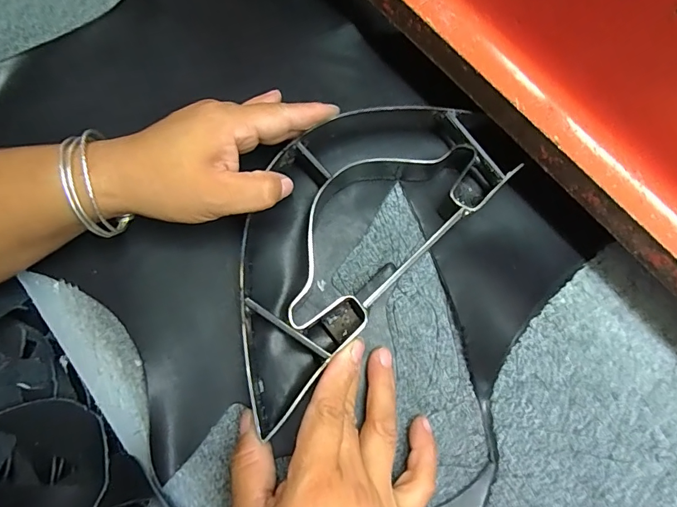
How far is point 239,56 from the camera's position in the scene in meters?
0.345

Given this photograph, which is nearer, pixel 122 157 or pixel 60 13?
pixel 122 157

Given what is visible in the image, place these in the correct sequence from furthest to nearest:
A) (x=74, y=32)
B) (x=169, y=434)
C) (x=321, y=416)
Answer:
(x=74, y=32) > (x=169, y=434) > (x=321, y=416)

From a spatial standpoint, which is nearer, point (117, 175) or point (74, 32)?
point (117, 175)

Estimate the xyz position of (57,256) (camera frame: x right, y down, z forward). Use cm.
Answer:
(-18.8, 0.1, 28.5)

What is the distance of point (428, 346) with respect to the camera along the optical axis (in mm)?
286

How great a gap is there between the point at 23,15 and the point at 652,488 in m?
0.563

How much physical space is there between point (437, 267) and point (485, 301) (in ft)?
0.128

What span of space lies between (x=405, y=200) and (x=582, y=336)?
151 mm

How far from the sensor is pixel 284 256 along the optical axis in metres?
0.289

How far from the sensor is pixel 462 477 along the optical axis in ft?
0.871

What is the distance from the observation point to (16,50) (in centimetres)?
32.9

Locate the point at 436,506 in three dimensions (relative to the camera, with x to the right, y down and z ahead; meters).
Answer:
(0.058, 0.150, 0.260)

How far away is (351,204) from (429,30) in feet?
0.413

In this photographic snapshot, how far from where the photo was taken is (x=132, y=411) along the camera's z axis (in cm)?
26.8

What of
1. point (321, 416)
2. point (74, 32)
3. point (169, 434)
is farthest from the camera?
point (74, 32)

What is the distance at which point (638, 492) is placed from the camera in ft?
0.876

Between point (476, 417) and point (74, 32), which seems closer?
point (476, 417)

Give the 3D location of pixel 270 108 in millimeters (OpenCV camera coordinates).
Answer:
(-42, -90, 262)

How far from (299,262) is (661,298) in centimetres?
25.4

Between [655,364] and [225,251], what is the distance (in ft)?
0.977

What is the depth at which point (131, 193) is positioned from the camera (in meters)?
0.243

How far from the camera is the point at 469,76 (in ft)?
0.896
